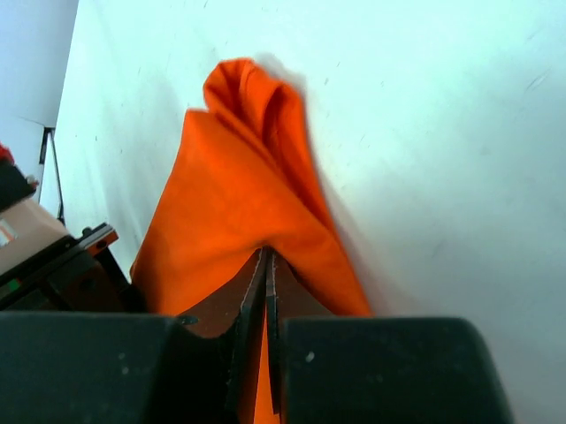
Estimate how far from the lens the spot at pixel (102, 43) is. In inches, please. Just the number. 16.2
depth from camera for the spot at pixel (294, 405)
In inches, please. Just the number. 1.2
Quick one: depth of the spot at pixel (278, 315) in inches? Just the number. 3.1
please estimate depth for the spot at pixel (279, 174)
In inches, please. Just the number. 5.9
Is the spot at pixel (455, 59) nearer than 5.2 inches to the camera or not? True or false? True
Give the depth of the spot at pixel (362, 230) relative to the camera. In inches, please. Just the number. 5.0
